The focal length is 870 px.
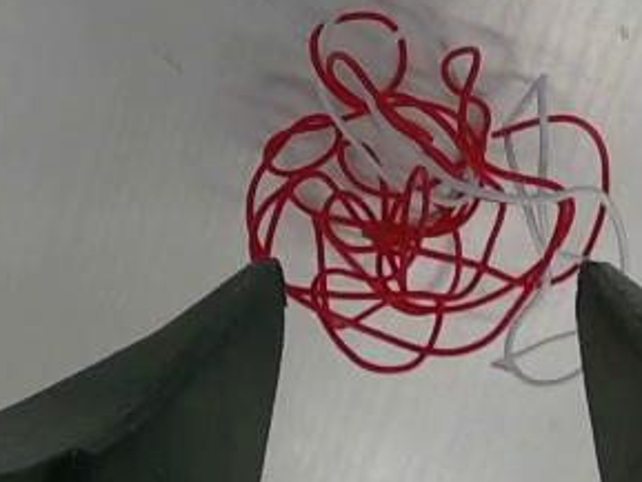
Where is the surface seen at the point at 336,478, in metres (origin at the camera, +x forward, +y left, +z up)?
(0.283, -0.006, -0.075)

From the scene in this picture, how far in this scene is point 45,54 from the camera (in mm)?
228

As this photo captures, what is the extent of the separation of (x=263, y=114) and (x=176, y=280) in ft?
0.181

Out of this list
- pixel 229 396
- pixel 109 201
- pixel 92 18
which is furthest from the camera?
pixel 109 201

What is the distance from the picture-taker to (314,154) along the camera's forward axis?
0.776 feet

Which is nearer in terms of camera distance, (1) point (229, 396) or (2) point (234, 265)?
(1) point (229, 396)

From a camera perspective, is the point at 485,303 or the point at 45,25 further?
the point at 485,303

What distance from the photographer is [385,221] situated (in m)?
0.239

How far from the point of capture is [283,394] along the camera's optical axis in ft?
0.885

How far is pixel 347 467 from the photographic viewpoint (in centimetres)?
28.1

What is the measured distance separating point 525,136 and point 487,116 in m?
0.013

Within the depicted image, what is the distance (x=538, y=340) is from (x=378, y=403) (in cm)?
5.2

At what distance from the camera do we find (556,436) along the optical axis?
27.6 cm

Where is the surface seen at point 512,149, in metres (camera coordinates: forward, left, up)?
(0.234, -0.052, 0.025)

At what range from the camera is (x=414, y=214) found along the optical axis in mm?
241

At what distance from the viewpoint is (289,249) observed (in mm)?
249

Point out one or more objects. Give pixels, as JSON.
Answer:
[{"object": "thin white cable", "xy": [538, 198]}]

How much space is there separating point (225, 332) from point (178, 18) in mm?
131
